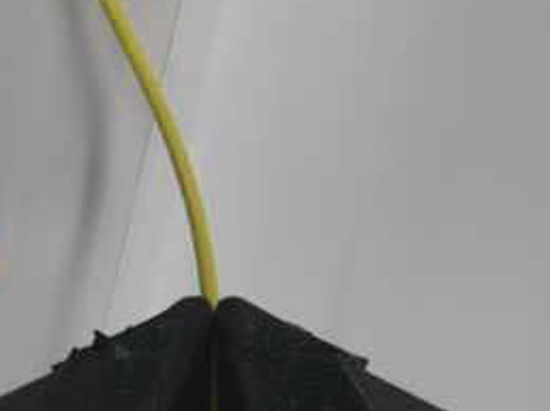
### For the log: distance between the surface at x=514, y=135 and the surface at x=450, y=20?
Approximately 0.8 inches

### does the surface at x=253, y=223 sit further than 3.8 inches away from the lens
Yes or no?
Yes

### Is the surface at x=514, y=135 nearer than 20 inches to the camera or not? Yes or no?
Yes

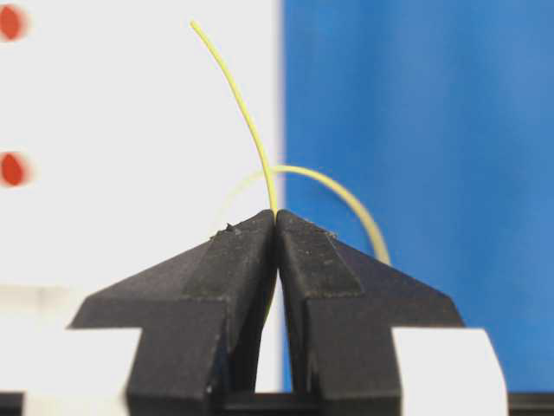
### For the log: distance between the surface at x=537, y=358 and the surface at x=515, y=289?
Approximately 1.4 inches

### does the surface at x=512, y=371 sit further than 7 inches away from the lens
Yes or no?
Yes

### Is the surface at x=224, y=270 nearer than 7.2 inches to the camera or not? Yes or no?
Yes

